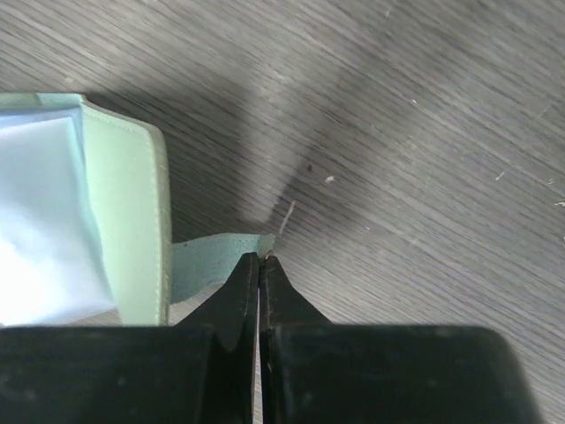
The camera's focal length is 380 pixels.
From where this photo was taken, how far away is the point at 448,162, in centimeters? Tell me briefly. About 14.4 centimeters.
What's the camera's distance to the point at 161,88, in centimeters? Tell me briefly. Approximately 14.7 centimeters.
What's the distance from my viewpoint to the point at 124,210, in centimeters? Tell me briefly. About 13.7 centimeters from the camera.
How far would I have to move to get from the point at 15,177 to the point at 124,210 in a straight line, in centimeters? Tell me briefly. Just about 4.8 centimeters.
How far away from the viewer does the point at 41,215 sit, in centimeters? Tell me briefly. Close to 15.0 centimeters.
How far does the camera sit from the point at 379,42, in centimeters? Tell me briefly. Approximately 13.1 centimeters.
